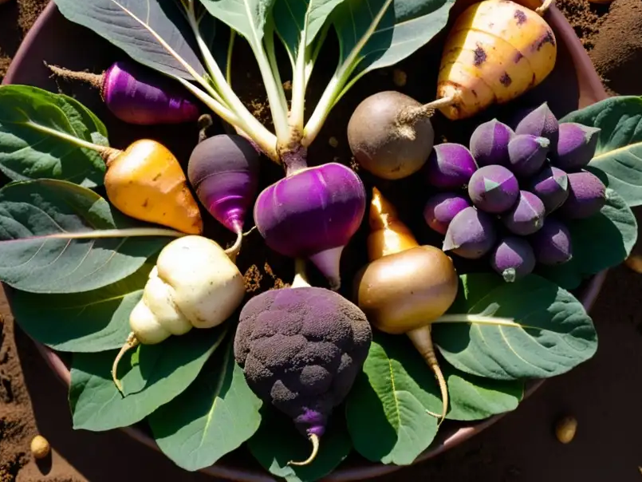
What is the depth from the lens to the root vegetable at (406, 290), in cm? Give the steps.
Edge pixels: (373, 188), (441, 420)
Actual size parallel to the image plane ≈ 15.0 cm
Apparent size = √((441 − 373)² + (420 − 188)²) = 242 px
Focal length ≈ 680 px
Depth = focal length × actual size / apparent size = 680 × 15.0 / 242 = 42.1 cm
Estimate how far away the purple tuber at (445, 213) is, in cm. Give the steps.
Edge pixels: (461, 195), (431, 229)
Actual size parallel to the image plane ≈ 2.9 cm
Apparent size = √((461 − 431)² + (229 − 195)²) = 45 px
Depth = focal length × actual size / apparent size = 680 × 2.9 / 45 = 43.8 cm
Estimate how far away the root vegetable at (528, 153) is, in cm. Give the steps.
Edge pixels: (528, 133), (528, 177)
Actual size parallel to the image plane ≈ 2.6 cm
Apparent size = 177 − 133 = 44 px
Depth = focal length × actual size / apparent size = 680 × 2.6 / 44 = 40.2 cm
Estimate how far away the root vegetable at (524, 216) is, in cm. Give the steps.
Edge pixels: (536, 195), (512, 233)
Actual size parallel to the image plane ≈ 2.6 cm
Apparent size = √((536 − 512)² + (233 − 195)²) = 45 px
Depth = focal length × actual size / apparent size = 680 × 2.6 / 45 = 39.3 cm
